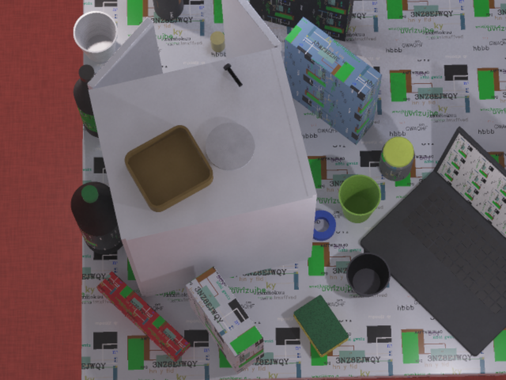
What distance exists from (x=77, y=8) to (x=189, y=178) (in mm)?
1521

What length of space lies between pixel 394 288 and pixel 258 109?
1.942 feet

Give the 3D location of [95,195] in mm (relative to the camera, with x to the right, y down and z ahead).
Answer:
(-293, 11, 3167)

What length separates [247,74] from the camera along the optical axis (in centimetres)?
305.0

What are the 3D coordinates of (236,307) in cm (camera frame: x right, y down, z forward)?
(-3.2, 22.1, 321.3)

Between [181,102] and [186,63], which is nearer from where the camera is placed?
[181,102]

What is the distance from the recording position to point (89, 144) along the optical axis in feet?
11.547

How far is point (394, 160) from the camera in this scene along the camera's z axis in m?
3.387

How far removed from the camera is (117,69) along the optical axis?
309.1cm

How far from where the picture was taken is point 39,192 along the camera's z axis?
4.278 metres

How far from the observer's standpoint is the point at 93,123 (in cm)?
342.7

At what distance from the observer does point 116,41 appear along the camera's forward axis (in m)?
3.579

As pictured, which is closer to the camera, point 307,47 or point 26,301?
point 307,47

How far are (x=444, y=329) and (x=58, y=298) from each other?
1.176m

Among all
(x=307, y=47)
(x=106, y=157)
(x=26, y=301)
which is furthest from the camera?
(x=26, y=301)

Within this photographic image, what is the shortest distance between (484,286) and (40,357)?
1254 mm

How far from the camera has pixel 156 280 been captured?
331.7 cm
